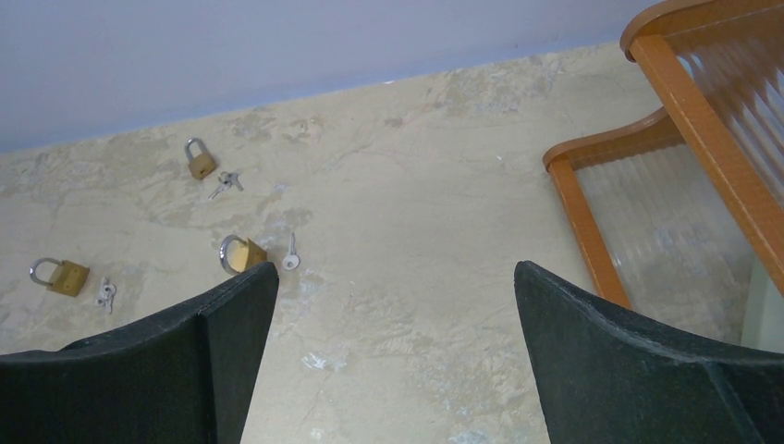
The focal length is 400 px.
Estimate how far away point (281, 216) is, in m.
0.47
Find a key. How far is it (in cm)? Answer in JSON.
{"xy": [292, 259], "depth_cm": 43.9}
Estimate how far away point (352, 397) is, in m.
0.36
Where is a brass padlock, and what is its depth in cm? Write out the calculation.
Position in the image: (69, 277)
Endpoints: (53, 290), (62, 261)
Apparent size = √((62 - 53)² + (290 - 261)²) = 30 px
Actual size ≈ 3.4 cm
Depth = focal length × actual size / apparent size = 400 × 3.4 / 30 = 45.3 cm
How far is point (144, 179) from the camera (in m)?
0.54
